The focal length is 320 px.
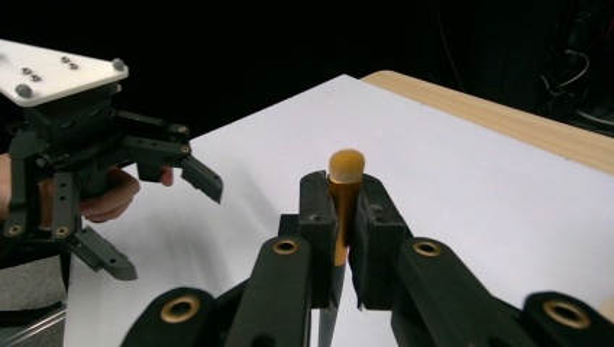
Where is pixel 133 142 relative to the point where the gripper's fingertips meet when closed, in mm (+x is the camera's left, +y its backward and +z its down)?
(142, -130, -30)

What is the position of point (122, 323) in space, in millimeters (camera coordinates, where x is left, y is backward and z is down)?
(167, -283, 136)

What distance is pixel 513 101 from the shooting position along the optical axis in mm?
1278

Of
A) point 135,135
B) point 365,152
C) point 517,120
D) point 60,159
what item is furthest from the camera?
point 517,120

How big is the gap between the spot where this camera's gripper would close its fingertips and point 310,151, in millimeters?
326

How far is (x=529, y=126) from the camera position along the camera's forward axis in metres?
0.418

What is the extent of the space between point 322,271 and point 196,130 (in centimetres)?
91.9

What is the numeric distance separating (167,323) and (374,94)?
20.59 inches

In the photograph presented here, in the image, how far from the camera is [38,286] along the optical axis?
45.41 inches

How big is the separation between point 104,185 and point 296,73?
858mm

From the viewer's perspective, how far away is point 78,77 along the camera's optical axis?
193mm

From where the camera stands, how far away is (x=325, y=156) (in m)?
0.417

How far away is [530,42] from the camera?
113.1 cm

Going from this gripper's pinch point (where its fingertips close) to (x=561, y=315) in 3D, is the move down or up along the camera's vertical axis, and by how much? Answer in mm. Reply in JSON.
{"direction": "down", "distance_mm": 17}

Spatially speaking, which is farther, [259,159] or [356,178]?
[259,159]

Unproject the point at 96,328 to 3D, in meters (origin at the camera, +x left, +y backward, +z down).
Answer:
(0.192, -0.285, 0.142)

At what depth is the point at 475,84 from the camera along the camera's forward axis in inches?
53.89

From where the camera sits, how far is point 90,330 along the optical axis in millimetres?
284

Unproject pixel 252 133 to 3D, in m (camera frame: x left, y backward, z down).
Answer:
(0.086, -0.505, -0.064)

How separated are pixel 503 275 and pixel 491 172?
0.128 metres

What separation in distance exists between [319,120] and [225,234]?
0.789 feet

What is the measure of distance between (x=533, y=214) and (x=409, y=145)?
158mm

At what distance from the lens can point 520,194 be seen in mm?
304

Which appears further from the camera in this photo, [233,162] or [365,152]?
[233,162]

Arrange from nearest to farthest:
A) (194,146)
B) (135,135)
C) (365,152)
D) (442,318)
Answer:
(442,318), (135,135), (365,152), (194,146)

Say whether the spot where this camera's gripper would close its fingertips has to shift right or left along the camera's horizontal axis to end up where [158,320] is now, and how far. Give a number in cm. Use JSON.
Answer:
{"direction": "left", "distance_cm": 3.2}

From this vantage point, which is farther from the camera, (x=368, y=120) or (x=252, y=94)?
(x=252, y=94)
